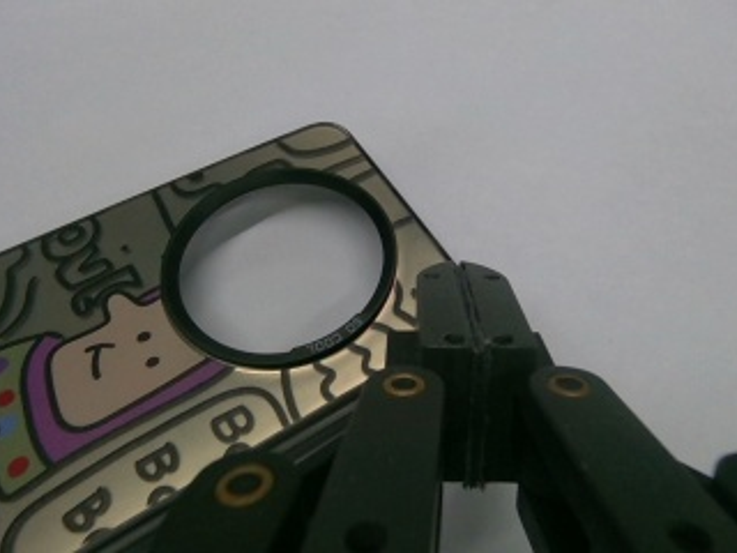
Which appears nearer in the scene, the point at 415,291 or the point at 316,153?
the point at 415,291

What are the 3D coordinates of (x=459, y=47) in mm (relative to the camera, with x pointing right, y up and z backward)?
(33, 83, -178)

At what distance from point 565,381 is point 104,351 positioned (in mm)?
97

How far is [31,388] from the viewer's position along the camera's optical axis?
11.1 cm

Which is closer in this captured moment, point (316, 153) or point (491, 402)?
point (491, 402)

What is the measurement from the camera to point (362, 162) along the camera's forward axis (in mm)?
138

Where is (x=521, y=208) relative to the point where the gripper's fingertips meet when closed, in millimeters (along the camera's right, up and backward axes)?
(26, 27, -27)

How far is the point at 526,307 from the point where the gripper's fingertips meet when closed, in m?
0.024

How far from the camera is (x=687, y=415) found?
0.107 m

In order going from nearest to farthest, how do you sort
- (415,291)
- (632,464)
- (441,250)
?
(632,464) → (415,291) → (441,250)

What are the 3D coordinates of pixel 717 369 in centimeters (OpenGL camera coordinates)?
(8.2, -2.2, -11.1)

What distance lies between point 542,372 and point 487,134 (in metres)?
0.105

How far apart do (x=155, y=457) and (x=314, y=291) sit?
2.03 inches

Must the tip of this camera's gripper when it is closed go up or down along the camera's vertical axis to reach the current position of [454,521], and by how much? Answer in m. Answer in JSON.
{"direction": "down", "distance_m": 0.042}

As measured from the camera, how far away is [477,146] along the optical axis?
15.3cm

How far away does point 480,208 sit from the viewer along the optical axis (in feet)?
0.461

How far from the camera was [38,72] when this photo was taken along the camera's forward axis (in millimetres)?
186

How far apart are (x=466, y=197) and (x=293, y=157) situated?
0.164 ft

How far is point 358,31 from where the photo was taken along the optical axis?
18.7 cm

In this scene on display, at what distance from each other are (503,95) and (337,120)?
0.056 metres

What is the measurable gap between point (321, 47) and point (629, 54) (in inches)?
4.36

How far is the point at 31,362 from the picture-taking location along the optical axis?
0.114 m

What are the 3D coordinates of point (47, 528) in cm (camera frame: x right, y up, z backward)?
(-5.9, -4.7, -9.7)

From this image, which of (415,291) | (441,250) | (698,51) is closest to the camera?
(415,291)

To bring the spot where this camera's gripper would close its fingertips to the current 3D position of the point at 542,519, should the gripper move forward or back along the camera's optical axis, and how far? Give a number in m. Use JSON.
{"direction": "back", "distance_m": 0.047}

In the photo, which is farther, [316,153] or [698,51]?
[698,51]

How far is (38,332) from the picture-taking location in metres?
0.117
